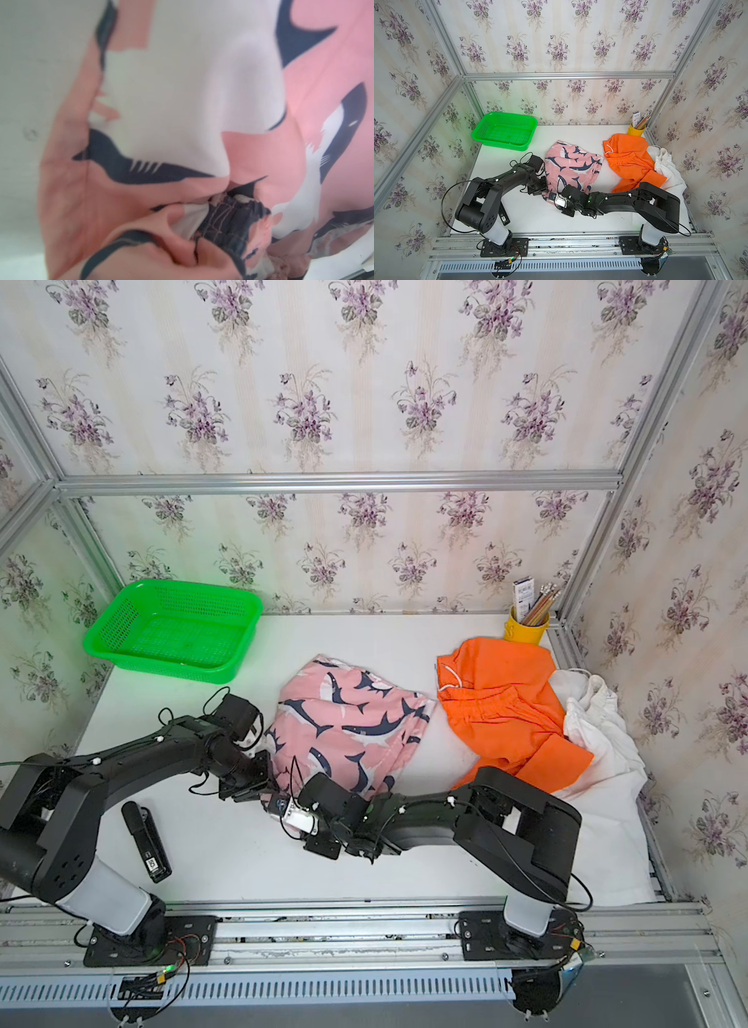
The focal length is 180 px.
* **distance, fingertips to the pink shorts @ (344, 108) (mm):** 121
